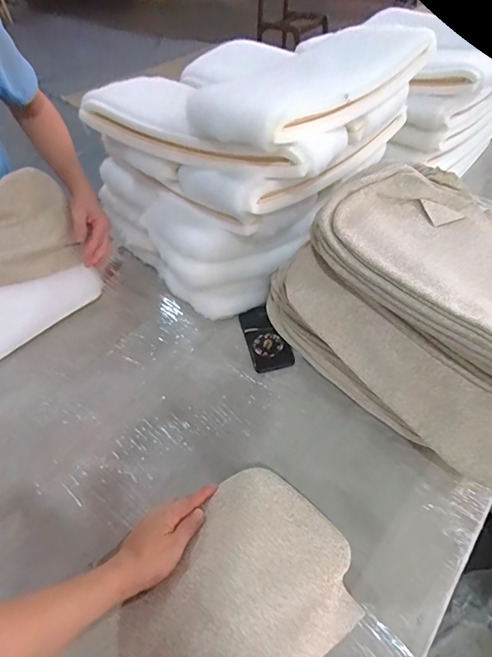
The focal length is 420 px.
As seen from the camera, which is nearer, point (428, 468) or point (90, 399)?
point (428, 468)

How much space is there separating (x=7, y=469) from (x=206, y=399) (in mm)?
356

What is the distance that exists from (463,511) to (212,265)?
0.569 metres

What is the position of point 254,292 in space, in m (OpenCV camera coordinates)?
(0.017, -0.075, 0.862)

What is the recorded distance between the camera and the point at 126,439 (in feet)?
2.399

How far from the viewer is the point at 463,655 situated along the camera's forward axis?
41.86 inches

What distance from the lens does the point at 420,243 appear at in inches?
23.56

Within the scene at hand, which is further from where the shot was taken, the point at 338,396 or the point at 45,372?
the point at 45,372

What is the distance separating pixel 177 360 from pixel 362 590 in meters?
0.493

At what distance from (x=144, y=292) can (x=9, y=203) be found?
1.069 feet

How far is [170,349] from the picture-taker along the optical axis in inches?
33.72

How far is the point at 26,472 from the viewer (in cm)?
70.5

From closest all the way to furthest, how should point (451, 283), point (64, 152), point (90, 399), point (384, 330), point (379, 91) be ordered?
1. point (451, 283)
2. point (384, 330)
3. point (379, 91)
4. point (90, 399)
5. point (64, 152)

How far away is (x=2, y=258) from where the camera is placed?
31.72 inches

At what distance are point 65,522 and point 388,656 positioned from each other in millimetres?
482

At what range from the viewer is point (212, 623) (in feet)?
1.533

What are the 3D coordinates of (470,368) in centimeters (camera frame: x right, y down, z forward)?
(29.1, 5.2, 54.3)

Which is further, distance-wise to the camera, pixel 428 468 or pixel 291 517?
pixel 428 468

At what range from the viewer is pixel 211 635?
0.458 metres

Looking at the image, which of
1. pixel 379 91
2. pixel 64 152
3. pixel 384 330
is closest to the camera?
pixel 384 330

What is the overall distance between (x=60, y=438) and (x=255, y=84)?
2.208 ft

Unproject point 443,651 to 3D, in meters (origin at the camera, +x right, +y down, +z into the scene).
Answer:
(0.507, 0.831, 1.078)

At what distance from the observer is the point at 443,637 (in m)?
1.094
